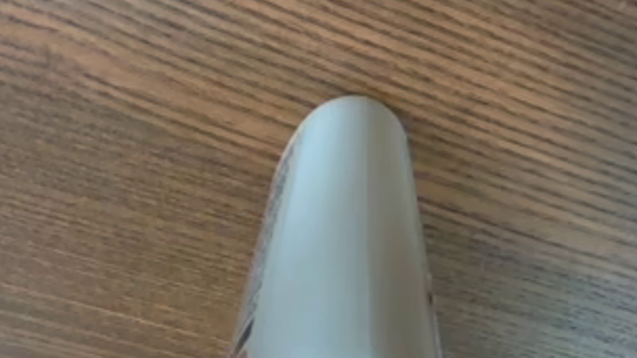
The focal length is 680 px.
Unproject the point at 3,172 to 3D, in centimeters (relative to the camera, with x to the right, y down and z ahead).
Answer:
(-7.4, -0.1, 16.5)

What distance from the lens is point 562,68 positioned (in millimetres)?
144

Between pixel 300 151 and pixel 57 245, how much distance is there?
0.255 ft

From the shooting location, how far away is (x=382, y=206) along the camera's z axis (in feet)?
0.335

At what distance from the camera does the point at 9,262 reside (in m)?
0.177

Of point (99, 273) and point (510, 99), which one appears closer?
point (510, 99)

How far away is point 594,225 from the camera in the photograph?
0.522ft

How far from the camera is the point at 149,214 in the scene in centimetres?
16.7

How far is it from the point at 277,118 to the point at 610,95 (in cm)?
7.4

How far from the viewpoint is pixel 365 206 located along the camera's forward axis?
0.100 metres

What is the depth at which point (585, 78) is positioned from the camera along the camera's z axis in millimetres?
144

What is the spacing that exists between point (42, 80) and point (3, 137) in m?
0.018

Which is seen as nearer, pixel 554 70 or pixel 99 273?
pixel 554 70

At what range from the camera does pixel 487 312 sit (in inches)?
6.78

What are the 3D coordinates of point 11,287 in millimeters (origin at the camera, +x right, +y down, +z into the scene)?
(-79, 28, 180)

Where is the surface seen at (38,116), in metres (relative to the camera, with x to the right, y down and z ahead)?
(-0.063, -0.014, 0.159)

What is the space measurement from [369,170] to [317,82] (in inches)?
1.67

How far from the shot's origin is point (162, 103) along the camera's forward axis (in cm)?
15.5

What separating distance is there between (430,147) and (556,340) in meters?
0.065

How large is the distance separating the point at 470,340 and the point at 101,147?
0.104m

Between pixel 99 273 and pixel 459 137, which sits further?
pixel 99 273
